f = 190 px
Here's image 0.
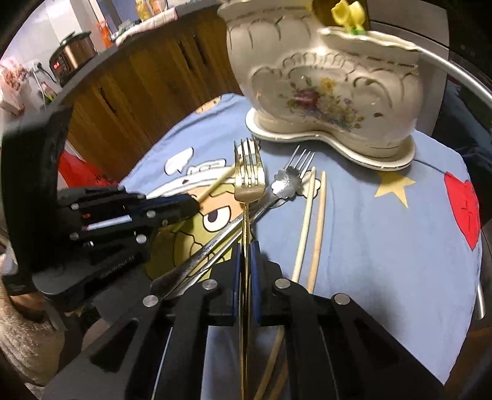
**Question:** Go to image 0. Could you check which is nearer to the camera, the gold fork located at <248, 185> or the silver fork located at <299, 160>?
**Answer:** the gold fork

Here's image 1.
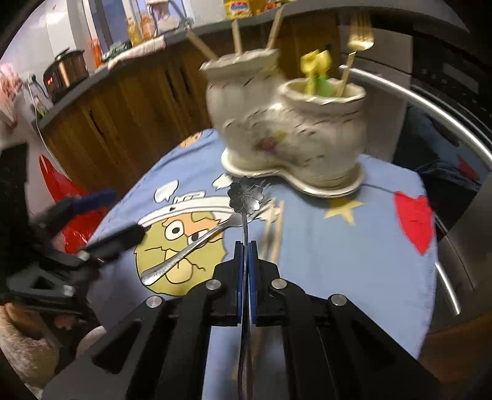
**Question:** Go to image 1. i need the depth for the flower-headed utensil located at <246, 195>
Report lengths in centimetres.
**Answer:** 13.9 centimeters

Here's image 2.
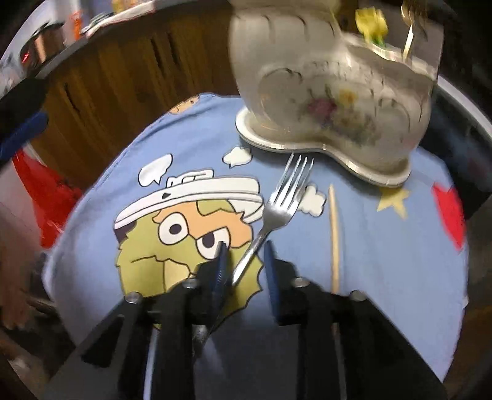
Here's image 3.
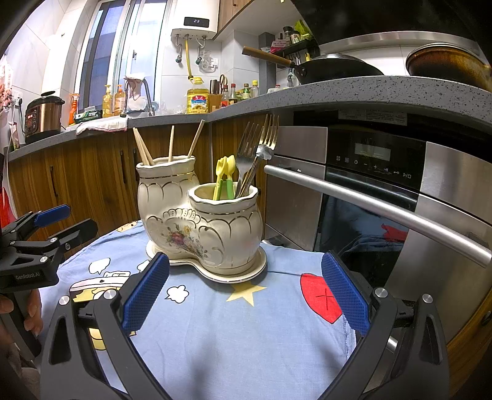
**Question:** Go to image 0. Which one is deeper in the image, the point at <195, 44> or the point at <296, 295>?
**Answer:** the point at <195, 44>

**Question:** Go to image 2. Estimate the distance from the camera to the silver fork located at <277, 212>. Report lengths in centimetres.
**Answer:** 14.6 centimeters

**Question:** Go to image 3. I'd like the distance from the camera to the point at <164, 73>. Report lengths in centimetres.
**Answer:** 109.8 centimeters

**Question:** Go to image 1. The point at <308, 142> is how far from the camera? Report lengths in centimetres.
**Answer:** 15.1 centimeters

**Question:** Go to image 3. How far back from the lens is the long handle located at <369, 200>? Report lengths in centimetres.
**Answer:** 22.8 centimeters

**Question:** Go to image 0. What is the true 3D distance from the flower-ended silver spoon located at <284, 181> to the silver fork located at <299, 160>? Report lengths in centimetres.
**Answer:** 3.9 centimeters

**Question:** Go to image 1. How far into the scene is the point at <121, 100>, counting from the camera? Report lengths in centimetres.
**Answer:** 61.3 centimeters

